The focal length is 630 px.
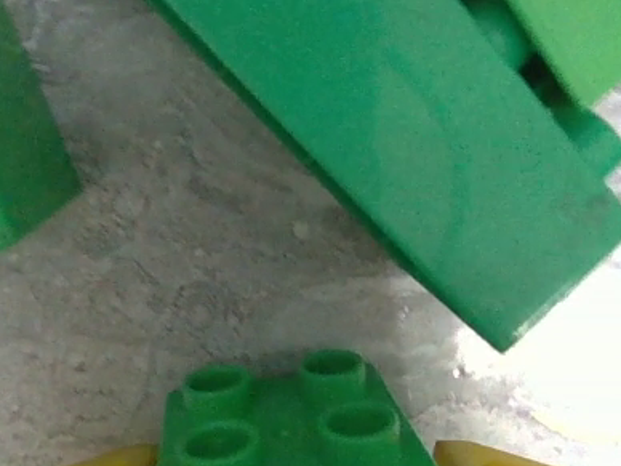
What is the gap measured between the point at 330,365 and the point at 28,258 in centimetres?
4.5

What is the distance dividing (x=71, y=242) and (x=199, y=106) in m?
0.026

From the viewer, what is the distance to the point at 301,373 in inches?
3.40

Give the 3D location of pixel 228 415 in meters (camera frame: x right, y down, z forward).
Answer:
(-0.011, 0.024, 0.081)

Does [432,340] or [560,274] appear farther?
[432,340]

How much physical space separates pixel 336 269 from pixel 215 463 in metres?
0.035

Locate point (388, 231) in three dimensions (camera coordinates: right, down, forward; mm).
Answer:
(7, 0, 61)

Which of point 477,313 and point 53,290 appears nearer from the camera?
point 477,313

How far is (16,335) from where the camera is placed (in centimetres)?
8.7

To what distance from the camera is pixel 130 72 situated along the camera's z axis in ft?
0.271

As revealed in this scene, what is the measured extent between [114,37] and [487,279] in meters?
0.056

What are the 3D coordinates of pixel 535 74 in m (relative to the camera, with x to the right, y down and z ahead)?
(0.023, -0.016, 0.064)

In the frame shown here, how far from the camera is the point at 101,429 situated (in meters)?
0.092

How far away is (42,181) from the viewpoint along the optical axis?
6.9 cm

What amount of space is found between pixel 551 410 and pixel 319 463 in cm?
5.1

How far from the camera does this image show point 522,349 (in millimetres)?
101

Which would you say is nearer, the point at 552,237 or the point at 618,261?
the point at 552,237

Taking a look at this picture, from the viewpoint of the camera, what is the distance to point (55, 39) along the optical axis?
8.0 cm

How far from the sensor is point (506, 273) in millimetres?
63

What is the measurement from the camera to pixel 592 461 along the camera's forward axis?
10.7 cm
